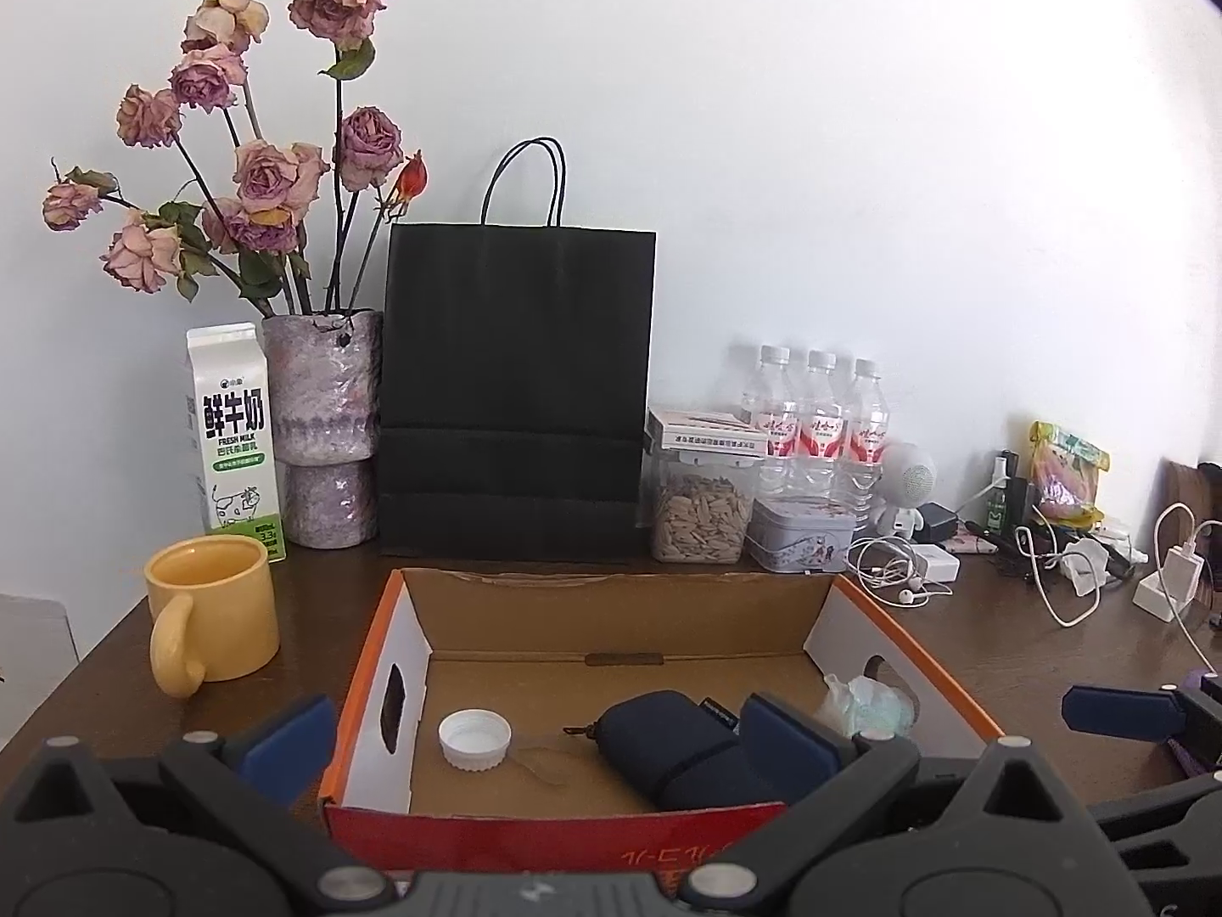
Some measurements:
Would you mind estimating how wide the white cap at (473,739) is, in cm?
4.1 cm
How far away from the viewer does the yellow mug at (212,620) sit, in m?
0.379 m
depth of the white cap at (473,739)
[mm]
345 mm
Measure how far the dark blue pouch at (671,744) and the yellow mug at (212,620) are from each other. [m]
0.298 m
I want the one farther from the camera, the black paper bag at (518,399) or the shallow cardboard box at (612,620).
The black paper bag
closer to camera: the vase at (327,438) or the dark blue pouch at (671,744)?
The dark blue pouch
